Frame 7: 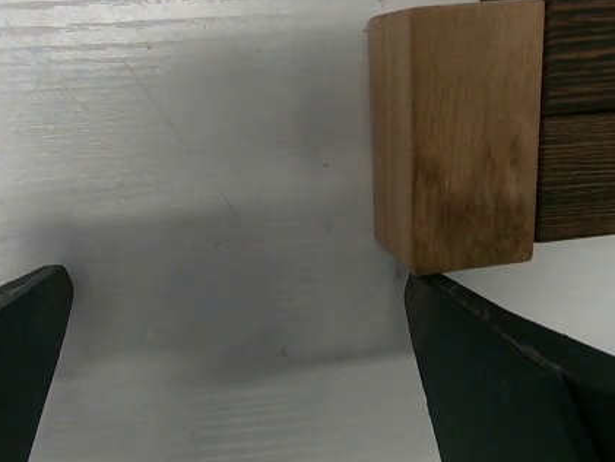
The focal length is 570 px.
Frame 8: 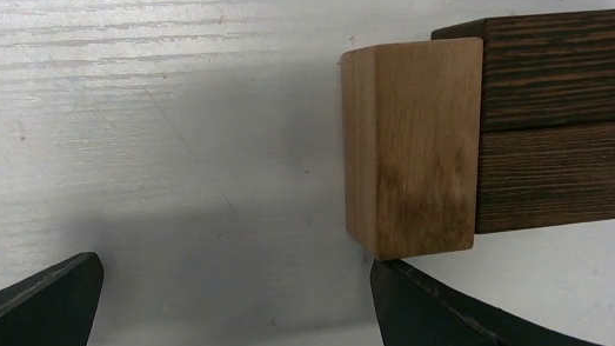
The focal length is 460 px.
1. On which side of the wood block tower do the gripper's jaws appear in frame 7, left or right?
Left.
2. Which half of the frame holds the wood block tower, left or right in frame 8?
Right.
